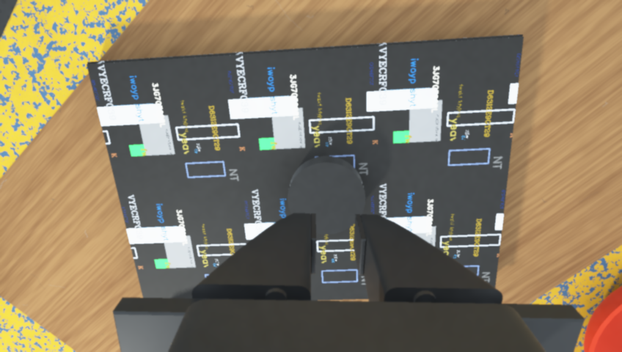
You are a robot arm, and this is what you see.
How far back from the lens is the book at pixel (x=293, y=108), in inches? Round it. 8 in
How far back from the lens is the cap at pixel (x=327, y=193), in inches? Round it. 8 in
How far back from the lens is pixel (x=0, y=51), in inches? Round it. 8 in
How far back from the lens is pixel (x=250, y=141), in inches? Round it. 8 in
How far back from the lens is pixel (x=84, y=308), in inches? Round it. 10 in
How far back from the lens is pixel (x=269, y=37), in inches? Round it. 8 in
